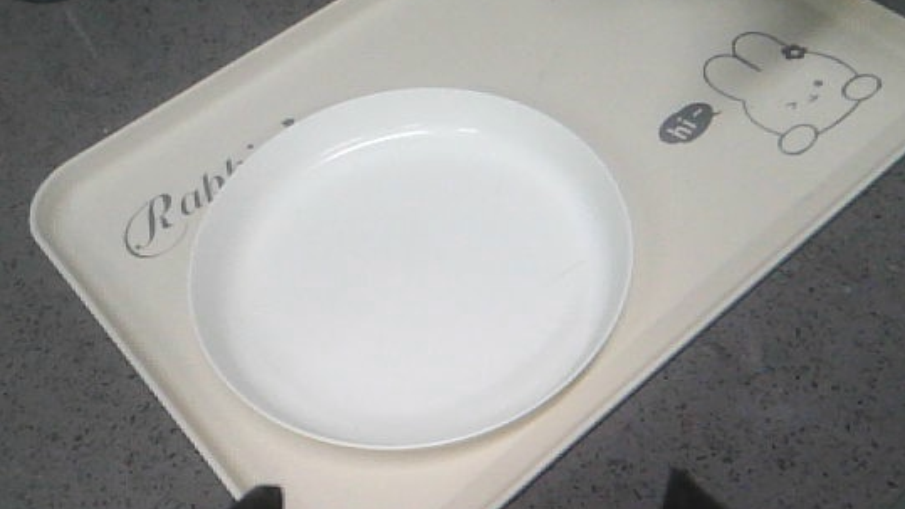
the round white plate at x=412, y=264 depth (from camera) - 358 mm
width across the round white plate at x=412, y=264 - 182 mm
